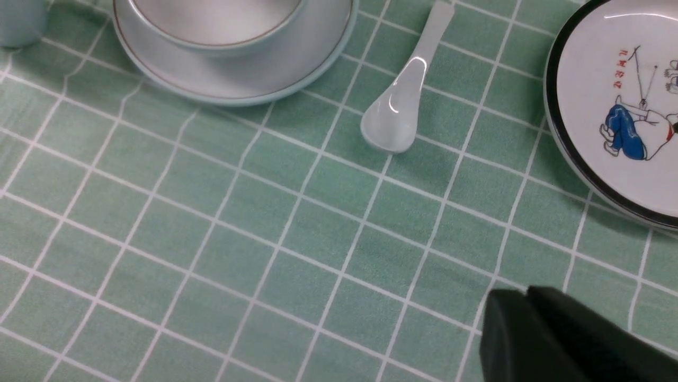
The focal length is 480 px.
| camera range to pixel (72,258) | 33 cm |
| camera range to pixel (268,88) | 34 cm |
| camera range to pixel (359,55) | 37 cm |
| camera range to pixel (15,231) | 33 cm |
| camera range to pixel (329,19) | 36 cm |
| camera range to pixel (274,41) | 32 cm |
